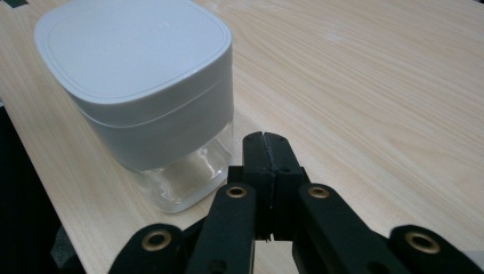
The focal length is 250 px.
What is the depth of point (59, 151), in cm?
20.7
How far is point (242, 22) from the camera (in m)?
0.332
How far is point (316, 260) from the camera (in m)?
0.060
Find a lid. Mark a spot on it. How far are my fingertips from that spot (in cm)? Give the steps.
Where the fingertips would meet: at (261, 151), depth ≈ 11.2 cm
Lid: at (124, 48), depth ≈ 10.3 cm
Forward = object depth - fingertip depth = 10.3 - 11.2 = -0.9 cm
Right of the fingertips ≈ -5.7 cm
Down from the fingertips ≈ -4.3 cm
Straight-line distance = sqrt(forward^2 + right^2 + down^2) = sqrt((-0.9)^2 + (-5.7)^2 + (-4.3)^2) = 7.2 cm
